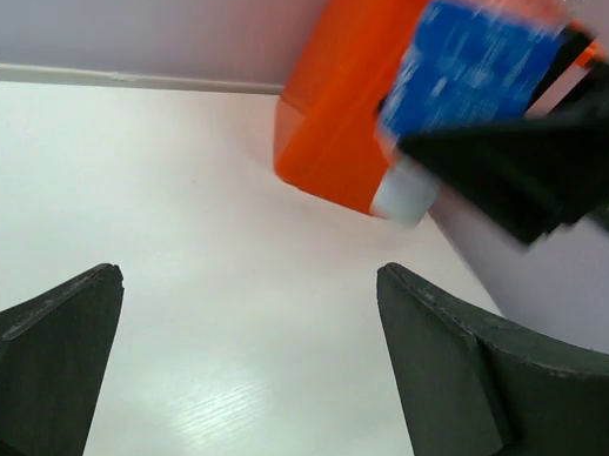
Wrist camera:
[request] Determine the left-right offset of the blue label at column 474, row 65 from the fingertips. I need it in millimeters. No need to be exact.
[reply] right: 102
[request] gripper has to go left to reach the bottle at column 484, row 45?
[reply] no
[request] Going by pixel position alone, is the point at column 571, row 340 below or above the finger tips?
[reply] below
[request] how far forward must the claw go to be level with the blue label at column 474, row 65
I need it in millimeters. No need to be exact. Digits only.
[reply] 107
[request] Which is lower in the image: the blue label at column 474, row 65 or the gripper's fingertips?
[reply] the gripper's fingertips
